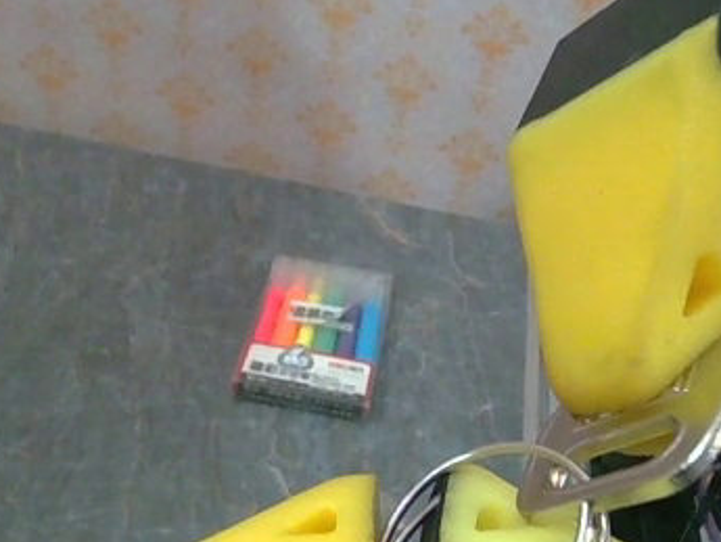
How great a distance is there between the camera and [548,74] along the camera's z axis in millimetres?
111

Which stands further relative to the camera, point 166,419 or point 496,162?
point 496,162

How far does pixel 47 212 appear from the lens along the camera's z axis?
0.704 m

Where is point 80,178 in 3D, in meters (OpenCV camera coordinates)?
(-0.251, -0.083, 0.745)

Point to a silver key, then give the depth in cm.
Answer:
(657, 446), 7.9 cm

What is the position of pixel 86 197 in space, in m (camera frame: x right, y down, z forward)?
(-0.239, -0.065, 0.725)

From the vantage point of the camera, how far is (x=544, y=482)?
0.267 feet

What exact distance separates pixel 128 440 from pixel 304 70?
1.269ft

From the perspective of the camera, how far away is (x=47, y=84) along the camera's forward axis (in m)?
0.833

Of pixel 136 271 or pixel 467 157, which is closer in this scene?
pixel 136 271

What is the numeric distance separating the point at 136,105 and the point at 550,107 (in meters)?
0.785

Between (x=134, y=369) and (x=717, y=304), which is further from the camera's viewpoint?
(x=134, y=369)

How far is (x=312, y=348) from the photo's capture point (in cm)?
59.2

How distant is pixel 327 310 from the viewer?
2.047 feet

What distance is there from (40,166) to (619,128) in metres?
0.745

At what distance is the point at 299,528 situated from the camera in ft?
0.264

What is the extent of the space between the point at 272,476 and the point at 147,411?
97 millimetres

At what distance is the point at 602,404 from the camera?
3.32 inches
